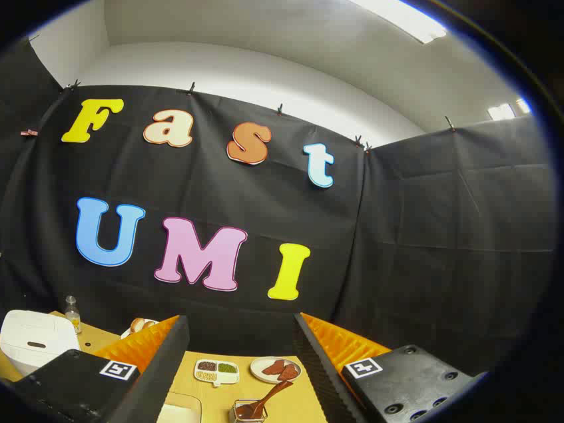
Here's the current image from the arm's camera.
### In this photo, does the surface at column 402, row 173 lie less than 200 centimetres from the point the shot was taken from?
yes

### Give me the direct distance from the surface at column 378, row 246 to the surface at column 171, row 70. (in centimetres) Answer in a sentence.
That's roughly 165.6 centimetres.

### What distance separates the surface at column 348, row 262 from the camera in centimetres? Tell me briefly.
107.8 centimetres or so.

